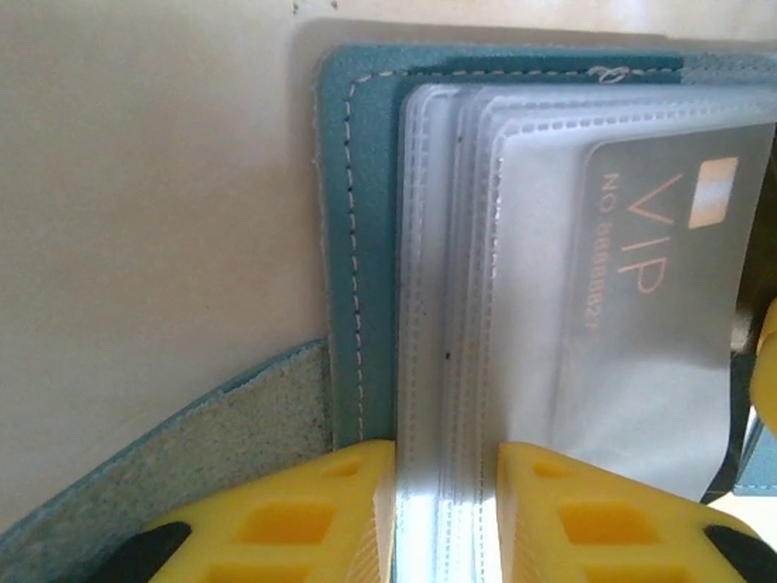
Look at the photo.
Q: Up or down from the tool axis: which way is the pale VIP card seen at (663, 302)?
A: up
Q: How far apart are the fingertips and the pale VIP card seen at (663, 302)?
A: 4.7 cm
